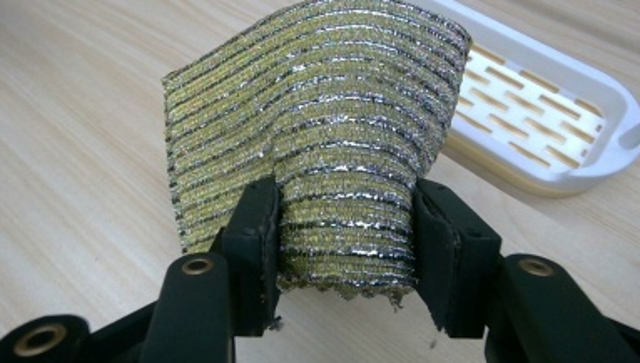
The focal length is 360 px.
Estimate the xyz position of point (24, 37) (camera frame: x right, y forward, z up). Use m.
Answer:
(-0.221, 0.265, 0.108)

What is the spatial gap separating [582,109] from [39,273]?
30.6cm

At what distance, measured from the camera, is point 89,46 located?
25.7 cm

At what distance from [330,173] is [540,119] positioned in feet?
0.528

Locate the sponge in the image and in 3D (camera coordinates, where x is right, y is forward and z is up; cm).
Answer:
[326, 141], at (0.2, 9.0, 1.0)

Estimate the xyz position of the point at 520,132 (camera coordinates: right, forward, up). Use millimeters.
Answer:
(106, 195, 26)

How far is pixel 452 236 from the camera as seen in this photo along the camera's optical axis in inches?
2.90

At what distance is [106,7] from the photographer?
270 mm

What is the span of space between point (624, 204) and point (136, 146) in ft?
0.890

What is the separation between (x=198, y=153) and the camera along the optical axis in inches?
4.79

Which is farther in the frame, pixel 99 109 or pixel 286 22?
pixel 99 109

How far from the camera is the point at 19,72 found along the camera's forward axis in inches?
9.91

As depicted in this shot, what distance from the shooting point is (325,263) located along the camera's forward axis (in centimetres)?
8.3

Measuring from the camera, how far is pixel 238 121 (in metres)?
0.110

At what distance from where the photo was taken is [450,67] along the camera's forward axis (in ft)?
0.344

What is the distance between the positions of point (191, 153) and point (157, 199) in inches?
3.82

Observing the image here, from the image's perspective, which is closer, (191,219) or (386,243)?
(386,243)

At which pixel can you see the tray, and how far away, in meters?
[543,109], 0.198 meters

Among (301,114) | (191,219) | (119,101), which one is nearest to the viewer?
(301,114)
